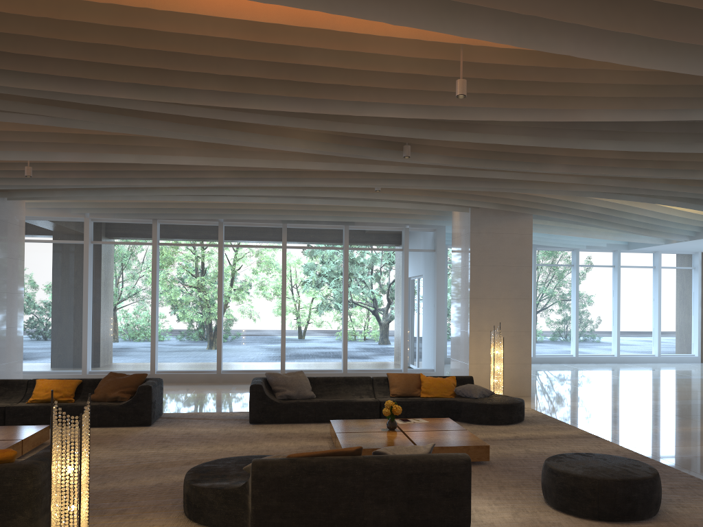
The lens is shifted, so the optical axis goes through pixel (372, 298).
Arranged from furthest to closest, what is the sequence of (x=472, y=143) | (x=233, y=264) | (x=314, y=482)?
(x=233, y=264)
(x=472, y=143)
(x=314, y=482)

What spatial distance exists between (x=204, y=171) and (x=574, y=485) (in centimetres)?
666

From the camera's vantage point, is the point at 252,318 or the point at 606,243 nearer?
the point at 252,318

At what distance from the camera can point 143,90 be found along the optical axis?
5.29m

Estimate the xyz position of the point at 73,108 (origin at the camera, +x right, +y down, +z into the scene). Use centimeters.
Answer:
(-286, -182, 582)

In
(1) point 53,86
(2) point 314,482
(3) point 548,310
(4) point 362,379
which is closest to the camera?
(2) point 314,482

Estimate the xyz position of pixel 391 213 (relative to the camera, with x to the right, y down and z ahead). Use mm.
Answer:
(406, -1808, 12962)

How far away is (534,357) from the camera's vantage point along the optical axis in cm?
1839

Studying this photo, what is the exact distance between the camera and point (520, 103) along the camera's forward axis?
566cm

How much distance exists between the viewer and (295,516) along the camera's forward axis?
444 cm

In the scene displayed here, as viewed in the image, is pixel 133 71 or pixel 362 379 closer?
pixel 133 71

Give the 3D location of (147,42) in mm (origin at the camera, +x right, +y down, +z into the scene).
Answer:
(-1778, -2031, 4819)

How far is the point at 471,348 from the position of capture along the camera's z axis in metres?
11.6

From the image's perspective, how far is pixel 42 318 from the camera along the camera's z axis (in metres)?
12.9

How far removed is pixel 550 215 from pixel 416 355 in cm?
441

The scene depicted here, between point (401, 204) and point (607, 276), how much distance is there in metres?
10.5

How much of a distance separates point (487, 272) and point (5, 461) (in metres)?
8.87

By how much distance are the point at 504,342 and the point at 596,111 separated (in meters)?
6.46

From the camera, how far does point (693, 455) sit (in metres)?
7.17

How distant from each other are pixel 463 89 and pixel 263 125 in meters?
2.49

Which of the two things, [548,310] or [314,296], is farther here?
[548,310]

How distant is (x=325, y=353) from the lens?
45.3ft

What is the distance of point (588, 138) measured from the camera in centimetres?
669
